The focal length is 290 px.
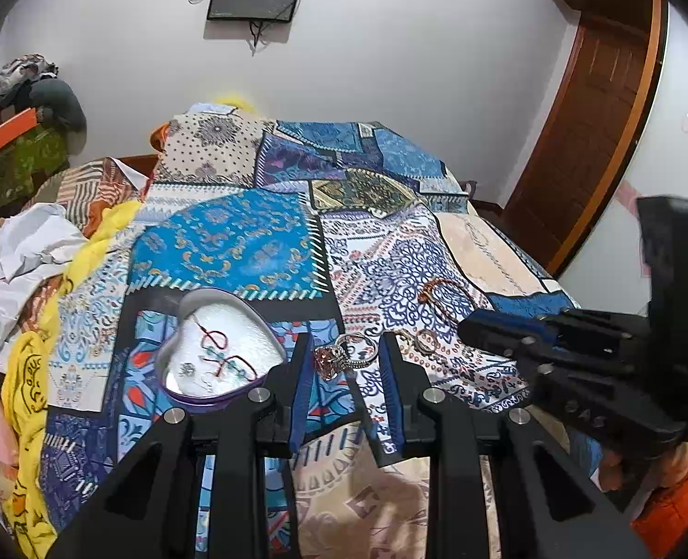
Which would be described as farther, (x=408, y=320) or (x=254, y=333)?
(x=408, y=320)

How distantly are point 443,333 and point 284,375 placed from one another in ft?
0.60

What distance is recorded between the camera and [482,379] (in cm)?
20.1

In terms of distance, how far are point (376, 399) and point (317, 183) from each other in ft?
1.37

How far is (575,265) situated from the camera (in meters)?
1.02

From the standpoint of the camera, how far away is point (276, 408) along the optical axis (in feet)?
0.25

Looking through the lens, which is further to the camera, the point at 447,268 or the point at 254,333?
the point at 447,268

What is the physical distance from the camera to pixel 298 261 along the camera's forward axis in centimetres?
31.4

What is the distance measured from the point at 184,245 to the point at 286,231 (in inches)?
4.98

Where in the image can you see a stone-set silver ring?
(343,358)

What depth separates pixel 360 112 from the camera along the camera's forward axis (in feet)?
4.51

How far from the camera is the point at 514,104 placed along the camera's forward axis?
58.04 inches

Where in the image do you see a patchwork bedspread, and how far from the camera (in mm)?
(264,245), 317 mm

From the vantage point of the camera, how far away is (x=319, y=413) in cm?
18.6

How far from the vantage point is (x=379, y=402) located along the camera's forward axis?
18.0 cm

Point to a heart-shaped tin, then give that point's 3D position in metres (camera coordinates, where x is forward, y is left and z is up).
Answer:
(217,347), at (0.199, 0.096, -0.052)

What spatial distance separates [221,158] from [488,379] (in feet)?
1.93

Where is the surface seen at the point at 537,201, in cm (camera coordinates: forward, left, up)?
(171.7, -144.5, 57.5)

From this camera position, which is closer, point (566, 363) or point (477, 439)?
point (477, 439)

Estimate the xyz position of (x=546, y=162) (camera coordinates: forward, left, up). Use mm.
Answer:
(1588, -1504, 858)
